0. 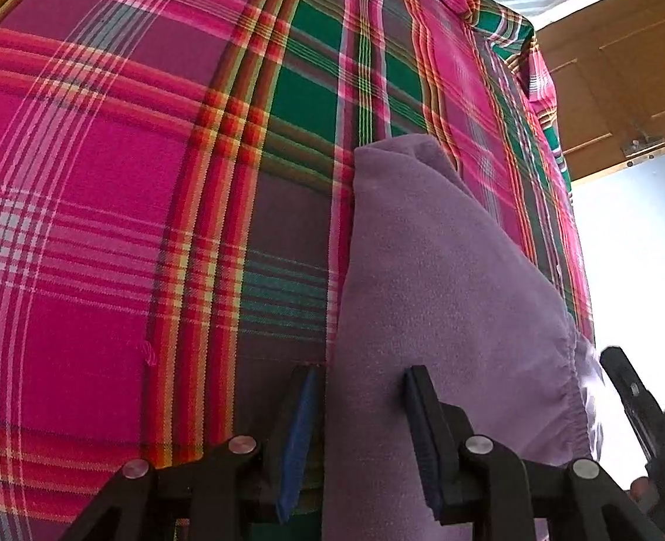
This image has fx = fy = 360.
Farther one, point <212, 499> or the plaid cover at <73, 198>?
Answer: the plaid cover at <73, 198>
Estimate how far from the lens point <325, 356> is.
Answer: 0.138 metres
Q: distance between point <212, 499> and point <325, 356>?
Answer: 0.083 metres
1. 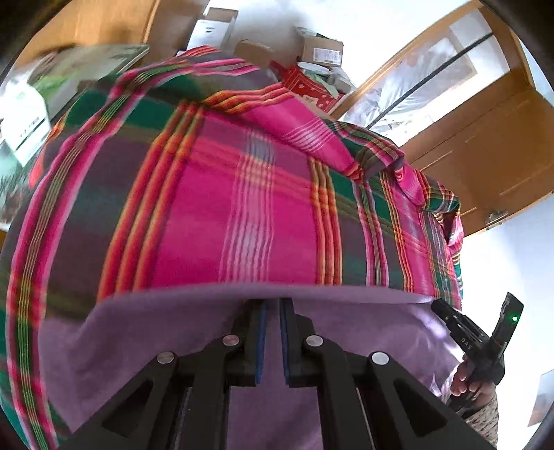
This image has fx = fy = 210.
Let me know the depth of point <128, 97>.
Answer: 0.125 metres
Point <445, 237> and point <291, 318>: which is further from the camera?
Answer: point <445, 237>
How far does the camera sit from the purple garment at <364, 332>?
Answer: 0.153 metres
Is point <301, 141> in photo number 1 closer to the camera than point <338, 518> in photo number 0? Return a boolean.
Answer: false
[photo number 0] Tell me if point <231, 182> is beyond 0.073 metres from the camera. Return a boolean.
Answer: true
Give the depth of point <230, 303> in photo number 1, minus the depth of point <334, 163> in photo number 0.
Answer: -0.057 metres
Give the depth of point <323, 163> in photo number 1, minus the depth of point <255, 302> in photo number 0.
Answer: 0.099 metres
